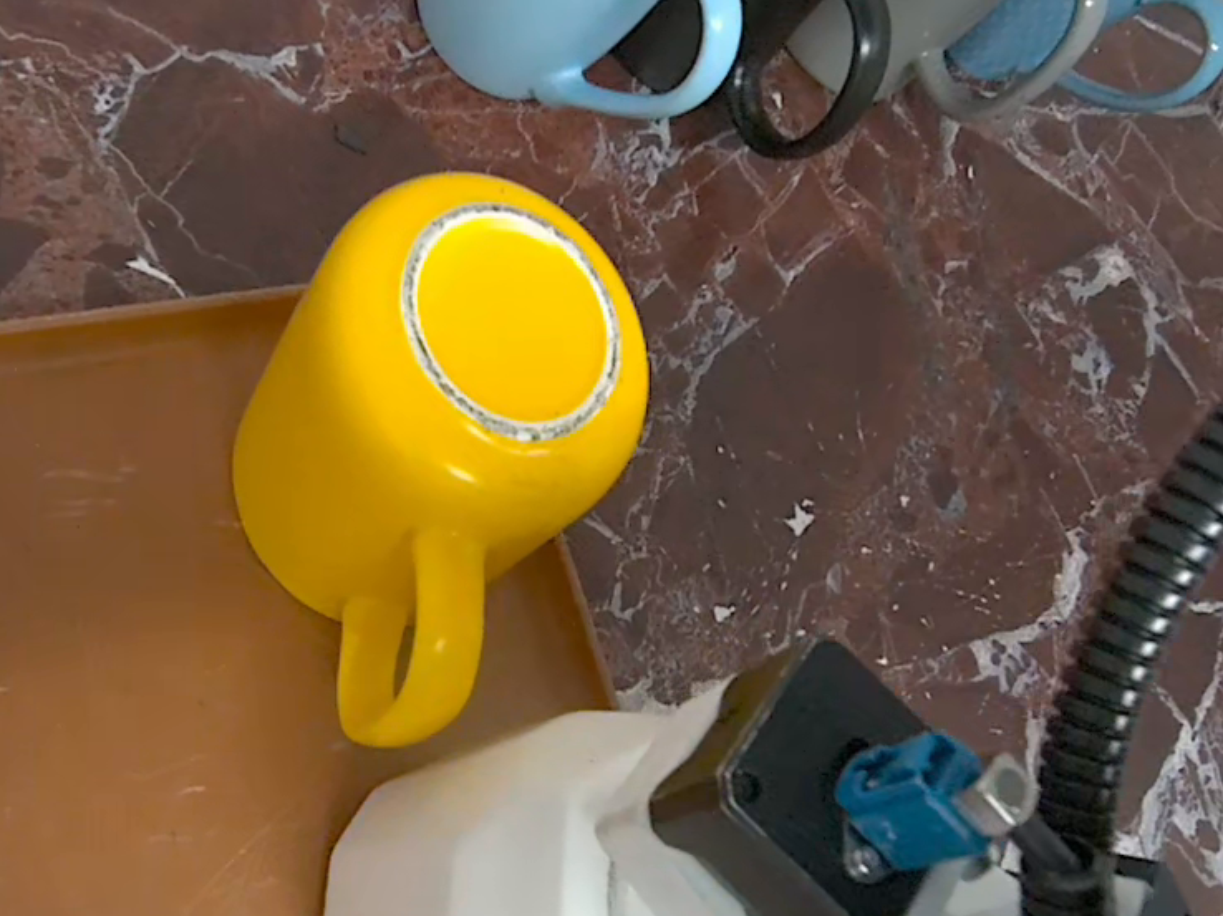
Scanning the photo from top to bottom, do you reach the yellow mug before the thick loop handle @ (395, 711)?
yes
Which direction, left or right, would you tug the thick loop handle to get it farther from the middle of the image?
left
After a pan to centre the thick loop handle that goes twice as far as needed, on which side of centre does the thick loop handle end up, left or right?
right
